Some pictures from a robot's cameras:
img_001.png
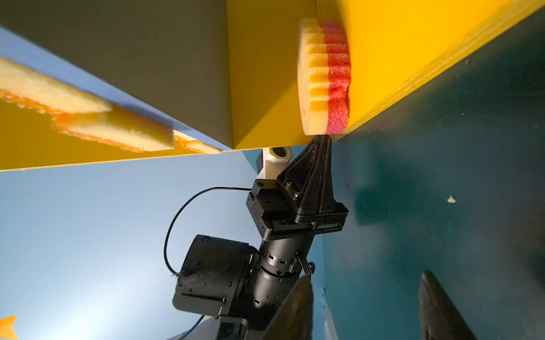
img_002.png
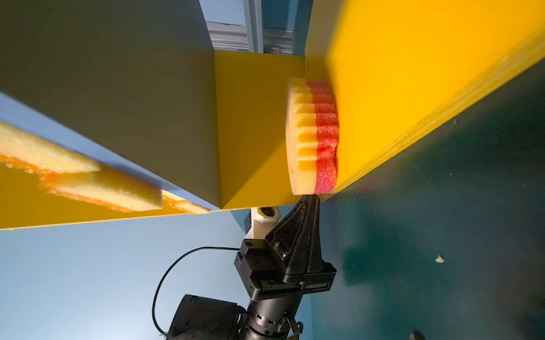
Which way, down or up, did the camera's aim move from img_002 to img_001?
down
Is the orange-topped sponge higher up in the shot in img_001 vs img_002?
yes
